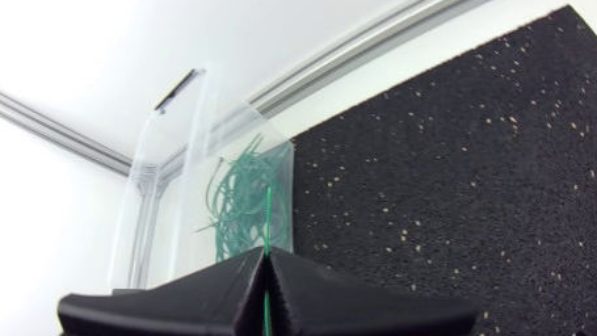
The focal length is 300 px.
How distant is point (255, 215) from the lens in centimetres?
33.4

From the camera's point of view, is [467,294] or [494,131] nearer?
[467,294]

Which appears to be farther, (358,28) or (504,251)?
(358,28)

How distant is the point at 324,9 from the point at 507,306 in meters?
0.44

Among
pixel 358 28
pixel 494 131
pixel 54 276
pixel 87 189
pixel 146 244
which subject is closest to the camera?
pixel 494 131

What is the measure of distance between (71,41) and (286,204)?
18.87 inches

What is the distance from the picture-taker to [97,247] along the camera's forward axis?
23.45 inches

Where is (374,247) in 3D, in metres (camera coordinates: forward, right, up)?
(0.301, 0.081, -0.083)

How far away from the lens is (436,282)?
0.24 m

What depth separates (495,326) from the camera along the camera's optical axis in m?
0.19

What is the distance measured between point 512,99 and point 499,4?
0.17 m

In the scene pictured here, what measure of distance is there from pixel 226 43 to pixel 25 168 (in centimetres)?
57.2

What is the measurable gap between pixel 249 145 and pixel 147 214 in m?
0.18

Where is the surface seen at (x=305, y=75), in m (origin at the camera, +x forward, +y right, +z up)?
(0.465, 0.012, 0.149)

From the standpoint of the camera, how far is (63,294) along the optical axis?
480 millimetres

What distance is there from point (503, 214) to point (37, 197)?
0.85m

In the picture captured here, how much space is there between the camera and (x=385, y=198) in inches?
12.45

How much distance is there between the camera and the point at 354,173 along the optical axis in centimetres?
35.7

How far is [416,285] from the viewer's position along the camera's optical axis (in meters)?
0.25

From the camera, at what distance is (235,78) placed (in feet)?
1.70

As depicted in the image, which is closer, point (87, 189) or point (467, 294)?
point (467, 294)

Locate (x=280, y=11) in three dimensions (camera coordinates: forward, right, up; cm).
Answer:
(40.5, -2.3, 23.6)

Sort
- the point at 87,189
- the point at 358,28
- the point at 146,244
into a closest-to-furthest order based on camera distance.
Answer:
the point at 146,244
the point at 358,28
the point at 87,189
